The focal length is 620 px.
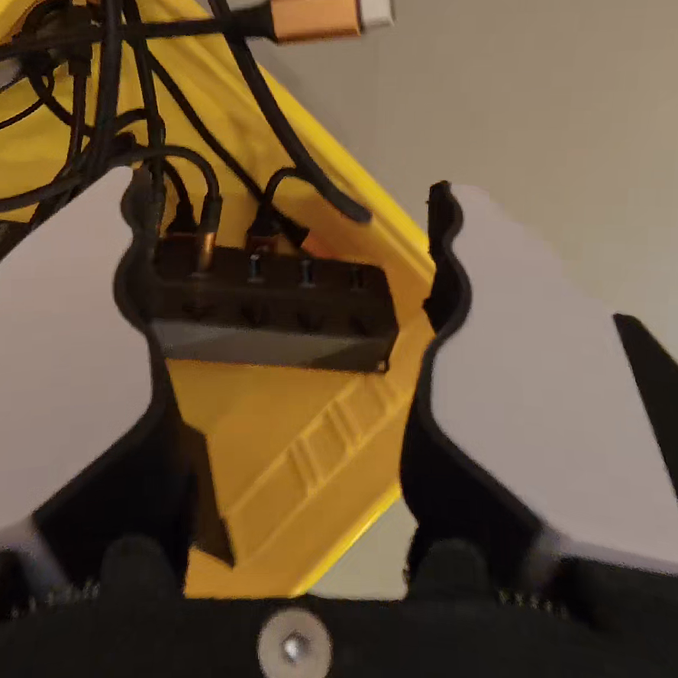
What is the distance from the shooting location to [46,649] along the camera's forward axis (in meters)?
0.053

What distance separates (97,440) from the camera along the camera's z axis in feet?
0.233

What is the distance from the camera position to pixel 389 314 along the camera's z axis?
255mm

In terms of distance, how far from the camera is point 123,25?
0.139 m

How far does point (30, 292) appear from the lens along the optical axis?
88 millimetres

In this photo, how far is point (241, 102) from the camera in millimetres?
198

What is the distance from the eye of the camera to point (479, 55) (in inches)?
10.81

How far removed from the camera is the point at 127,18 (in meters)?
0.141
